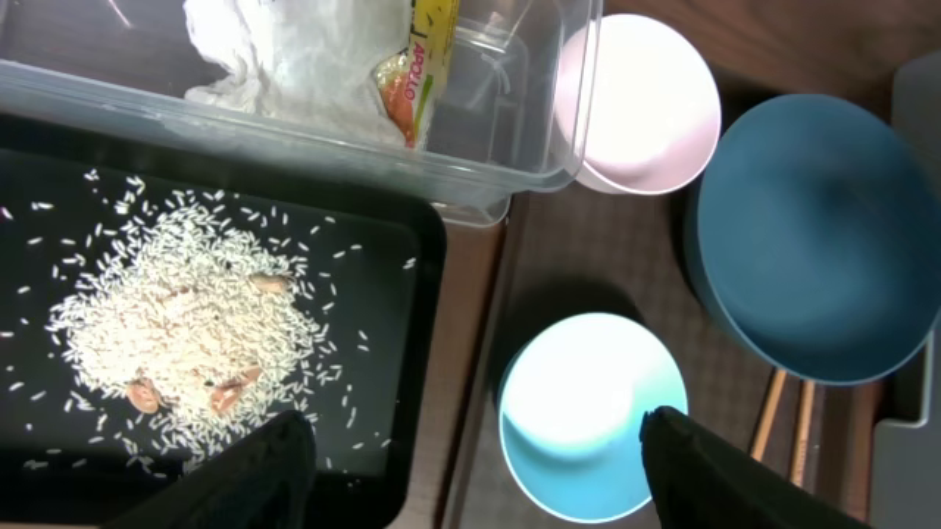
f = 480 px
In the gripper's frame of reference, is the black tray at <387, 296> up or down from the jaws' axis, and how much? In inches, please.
3 down

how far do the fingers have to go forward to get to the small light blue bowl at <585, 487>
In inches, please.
5

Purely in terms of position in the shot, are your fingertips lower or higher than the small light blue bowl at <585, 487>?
higher

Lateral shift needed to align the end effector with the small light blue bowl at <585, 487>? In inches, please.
3 to the right

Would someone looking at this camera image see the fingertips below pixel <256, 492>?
no

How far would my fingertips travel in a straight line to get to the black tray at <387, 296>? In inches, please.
8

